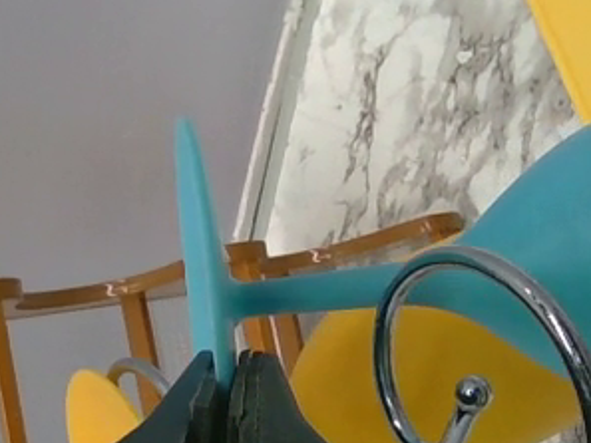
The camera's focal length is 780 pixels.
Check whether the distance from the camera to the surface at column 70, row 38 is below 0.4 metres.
No
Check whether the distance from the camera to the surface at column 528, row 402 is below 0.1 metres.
No
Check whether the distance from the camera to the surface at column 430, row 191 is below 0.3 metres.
No
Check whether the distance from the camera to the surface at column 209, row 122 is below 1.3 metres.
Yes
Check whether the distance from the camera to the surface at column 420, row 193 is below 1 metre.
Yes
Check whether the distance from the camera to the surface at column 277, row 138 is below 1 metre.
Yes
